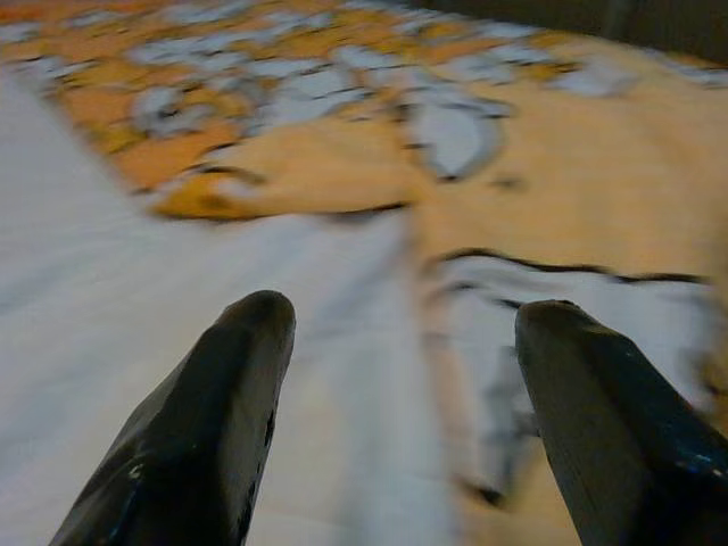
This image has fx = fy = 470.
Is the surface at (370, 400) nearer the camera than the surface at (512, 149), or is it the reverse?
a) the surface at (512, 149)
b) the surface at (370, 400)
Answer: b)
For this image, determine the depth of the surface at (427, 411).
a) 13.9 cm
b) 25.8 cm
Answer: b)
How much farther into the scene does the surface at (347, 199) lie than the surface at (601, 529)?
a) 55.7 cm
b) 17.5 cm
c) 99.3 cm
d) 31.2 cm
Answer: d)
